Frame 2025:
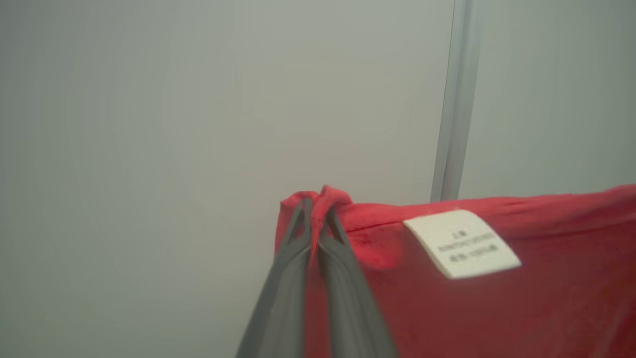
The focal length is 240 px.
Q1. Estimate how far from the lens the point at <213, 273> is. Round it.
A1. 40 centimetres

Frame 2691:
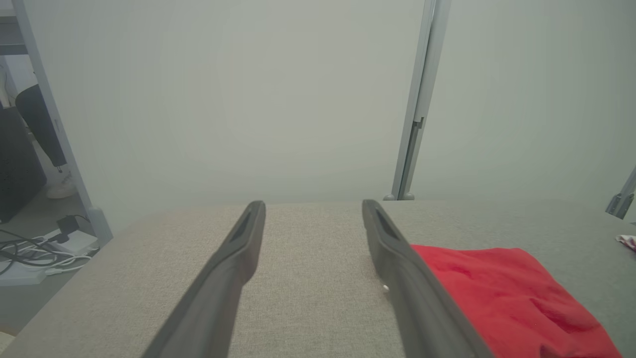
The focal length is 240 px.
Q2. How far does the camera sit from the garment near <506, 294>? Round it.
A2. 26 centimetres

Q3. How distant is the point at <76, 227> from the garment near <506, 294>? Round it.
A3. 143 centimetres

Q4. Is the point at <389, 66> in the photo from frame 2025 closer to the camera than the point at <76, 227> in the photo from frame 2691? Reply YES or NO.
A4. YES

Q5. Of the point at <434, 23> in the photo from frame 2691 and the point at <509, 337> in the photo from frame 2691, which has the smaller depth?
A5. The point at <509, 337> in the photo from frame 2691

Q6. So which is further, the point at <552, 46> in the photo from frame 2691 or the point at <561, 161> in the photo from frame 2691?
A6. The point at <561, 161> in the photo from frame 2691

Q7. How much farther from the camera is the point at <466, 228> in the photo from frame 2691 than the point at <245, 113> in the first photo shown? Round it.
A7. 7 centimetres

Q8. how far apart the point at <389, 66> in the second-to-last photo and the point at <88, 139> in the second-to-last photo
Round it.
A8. 45 centimetres

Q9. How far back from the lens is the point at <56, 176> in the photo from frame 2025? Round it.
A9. 30 centimetres

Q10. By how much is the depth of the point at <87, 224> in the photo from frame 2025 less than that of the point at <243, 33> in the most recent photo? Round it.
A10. 27 centimetres

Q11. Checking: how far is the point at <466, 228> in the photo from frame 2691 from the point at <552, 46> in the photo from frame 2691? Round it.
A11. 71 centimetres

